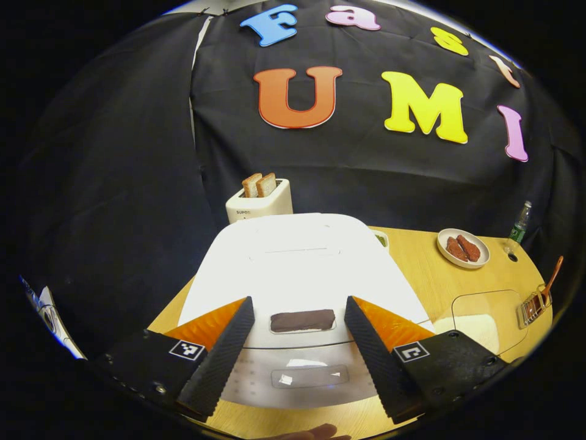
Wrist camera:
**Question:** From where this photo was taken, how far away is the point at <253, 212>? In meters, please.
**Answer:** approx. 0.408 m

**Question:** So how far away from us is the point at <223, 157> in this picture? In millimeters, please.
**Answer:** approx. 686 mm

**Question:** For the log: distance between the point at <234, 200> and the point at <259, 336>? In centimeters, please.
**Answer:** approx. 35.7 cm

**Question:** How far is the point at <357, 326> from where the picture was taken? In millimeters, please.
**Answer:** approx. 113 mm

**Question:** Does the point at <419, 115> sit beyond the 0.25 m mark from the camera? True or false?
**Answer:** true

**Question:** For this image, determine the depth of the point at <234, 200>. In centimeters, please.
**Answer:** approx. 43.5 cm

